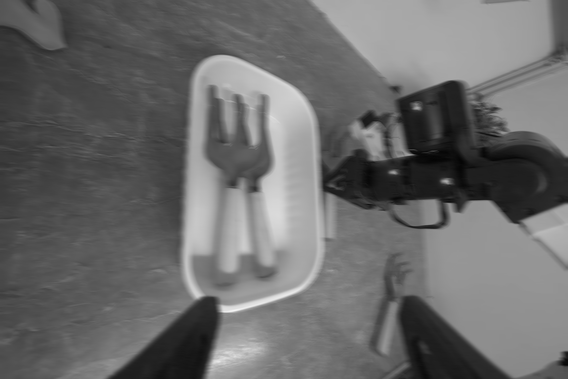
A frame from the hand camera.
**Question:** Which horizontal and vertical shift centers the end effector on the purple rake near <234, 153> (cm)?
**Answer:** left 8.6; up 0.5

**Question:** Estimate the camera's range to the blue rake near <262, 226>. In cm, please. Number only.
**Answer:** 27.1

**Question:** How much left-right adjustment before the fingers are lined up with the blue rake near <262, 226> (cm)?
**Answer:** left 5.5

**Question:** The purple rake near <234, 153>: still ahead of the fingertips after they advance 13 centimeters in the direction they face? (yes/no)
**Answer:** Yes

